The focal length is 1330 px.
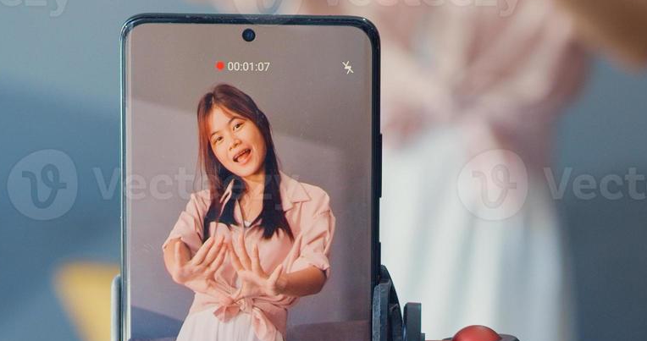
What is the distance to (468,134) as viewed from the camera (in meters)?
1.14

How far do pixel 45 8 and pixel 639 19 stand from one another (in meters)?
1.14

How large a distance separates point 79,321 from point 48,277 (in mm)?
103

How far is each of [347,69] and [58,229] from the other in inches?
59.4

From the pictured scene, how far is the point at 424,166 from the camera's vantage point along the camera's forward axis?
1.03m

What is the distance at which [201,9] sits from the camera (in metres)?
2.29

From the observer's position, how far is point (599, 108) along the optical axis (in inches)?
90.0

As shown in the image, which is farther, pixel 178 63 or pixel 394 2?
pixel 394 2

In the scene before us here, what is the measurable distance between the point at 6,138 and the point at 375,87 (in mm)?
1659

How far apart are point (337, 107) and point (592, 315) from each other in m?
1.59

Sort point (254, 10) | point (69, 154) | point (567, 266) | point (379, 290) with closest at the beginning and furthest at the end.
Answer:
point (379, 290) < point (567, 266) < point (254, 10) < point (69, 154)

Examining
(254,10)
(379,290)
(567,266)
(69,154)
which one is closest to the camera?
(379,290)

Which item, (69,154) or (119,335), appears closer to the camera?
(119,335)

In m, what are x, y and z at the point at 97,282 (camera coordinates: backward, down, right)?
(-1.88, 0.15, -0.31)

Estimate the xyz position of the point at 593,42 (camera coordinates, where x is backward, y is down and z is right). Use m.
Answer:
(-1.24, -0.12, 0.25)

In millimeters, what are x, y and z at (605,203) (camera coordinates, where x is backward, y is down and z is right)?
(-2127, 53, 458)

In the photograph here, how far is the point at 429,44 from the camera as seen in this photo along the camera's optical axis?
1387mm

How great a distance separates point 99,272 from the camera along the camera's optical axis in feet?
6.27

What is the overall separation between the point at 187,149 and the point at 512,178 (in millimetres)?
614

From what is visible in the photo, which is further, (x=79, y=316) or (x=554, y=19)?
(x=79, y=316)

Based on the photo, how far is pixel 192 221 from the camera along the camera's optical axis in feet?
1.76

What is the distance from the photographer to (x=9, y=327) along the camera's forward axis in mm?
1921

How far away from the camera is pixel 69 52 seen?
214cm
